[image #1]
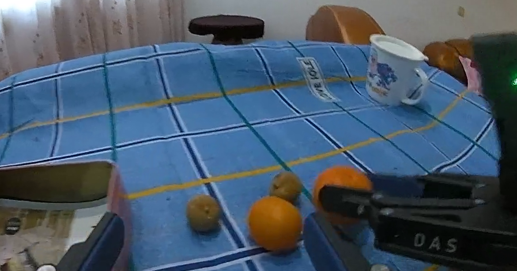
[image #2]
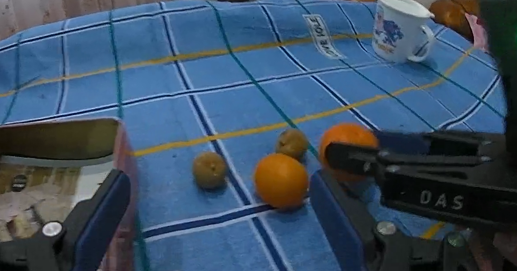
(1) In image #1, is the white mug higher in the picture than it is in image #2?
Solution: No
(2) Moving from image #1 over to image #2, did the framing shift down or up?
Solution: Down
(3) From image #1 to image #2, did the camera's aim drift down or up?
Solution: Down
